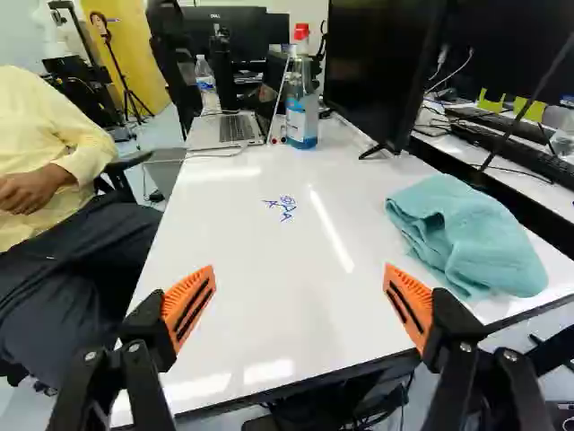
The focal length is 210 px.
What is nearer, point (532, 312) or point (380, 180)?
point (532, 312)

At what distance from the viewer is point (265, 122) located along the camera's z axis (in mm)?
674

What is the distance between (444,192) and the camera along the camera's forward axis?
0.334m

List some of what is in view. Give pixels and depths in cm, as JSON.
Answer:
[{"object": "green towel", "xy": [466, 235], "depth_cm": 26.4}, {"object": "white table", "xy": [243, 243], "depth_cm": 32.2}, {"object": "black monitor", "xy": [381, 73], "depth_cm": 48.4}, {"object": "open laptop", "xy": [235, 130], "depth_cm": 68.3}, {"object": "spray bottle", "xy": [302, 108], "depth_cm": 53.9}]

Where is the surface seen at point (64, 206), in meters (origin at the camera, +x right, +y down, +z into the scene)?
(-0.574, -0.045, 0.517)

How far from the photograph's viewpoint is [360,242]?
323 millimetres

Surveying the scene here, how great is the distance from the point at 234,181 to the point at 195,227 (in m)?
0.155

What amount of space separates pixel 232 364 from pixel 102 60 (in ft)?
13.384

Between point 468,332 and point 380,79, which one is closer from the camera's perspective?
point 468,332

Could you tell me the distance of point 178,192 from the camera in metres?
0.431

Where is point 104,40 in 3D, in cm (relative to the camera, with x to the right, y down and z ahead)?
(-219.9, -211.0, 235.2)

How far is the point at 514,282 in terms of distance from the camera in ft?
0.755

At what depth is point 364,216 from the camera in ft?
1.224

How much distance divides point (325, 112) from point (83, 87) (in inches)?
121.60

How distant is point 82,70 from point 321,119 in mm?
3184

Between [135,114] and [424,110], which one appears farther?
[135,114]

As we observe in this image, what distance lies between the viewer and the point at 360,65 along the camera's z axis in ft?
1.842

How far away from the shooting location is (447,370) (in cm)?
9.4
